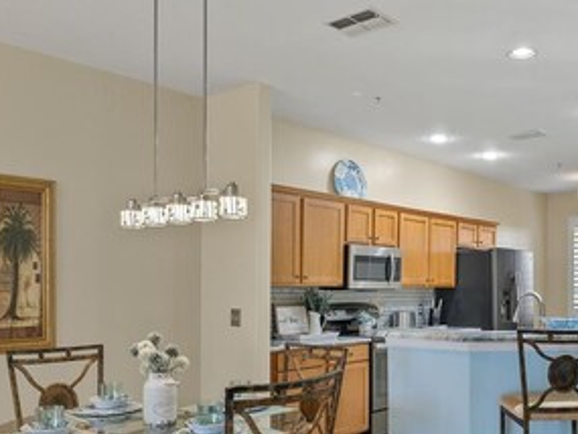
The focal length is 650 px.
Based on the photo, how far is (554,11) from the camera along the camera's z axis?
3253 millimetres

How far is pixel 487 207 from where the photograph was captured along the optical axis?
25.3 feet

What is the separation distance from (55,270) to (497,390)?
2.78 m

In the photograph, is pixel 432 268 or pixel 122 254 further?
pixel 432 268

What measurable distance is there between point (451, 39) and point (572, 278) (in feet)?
18.7

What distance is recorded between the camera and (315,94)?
4.80 meters

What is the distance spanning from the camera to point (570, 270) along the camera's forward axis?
8.30 m

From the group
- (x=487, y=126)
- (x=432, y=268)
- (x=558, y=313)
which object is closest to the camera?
(x=487, y=126)

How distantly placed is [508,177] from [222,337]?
452 centimetres

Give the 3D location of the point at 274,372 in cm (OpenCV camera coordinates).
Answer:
(-9, 113, 469)

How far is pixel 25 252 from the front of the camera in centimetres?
419

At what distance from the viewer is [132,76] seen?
4700mm

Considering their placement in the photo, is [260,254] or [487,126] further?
[487,126]

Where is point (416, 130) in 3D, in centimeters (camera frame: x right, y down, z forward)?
(113, -74, 569)

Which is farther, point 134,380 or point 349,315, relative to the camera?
point 349,315

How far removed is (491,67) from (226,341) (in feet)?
8.34

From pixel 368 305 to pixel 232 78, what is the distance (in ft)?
8.69

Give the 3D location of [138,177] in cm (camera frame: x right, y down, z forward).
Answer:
(-98, -24, 472)

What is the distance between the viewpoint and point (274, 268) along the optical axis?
5076mm

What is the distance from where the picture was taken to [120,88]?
4.69 meters

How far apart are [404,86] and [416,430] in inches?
92.3

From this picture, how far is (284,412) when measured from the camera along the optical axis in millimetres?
2840

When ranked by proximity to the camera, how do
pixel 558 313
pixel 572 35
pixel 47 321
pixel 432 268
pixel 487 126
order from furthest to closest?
pixel 558 313 → pixel 432 268 → pixel 487 126 → pixel 47 321 → pixel 572 35
